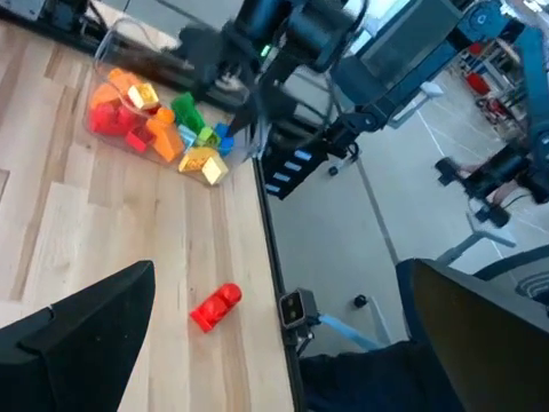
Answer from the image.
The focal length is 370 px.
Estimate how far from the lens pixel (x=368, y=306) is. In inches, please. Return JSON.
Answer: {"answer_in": 77.3}
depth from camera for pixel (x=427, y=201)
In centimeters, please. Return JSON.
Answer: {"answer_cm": 316.6}
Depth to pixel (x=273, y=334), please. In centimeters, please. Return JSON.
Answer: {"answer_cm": 50.4}
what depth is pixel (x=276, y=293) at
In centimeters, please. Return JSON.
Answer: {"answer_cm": 54.7}
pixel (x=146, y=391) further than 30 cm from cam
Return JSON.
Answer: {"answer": true}
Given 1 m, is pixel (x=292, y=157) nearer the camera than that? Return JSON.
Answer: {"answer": true}
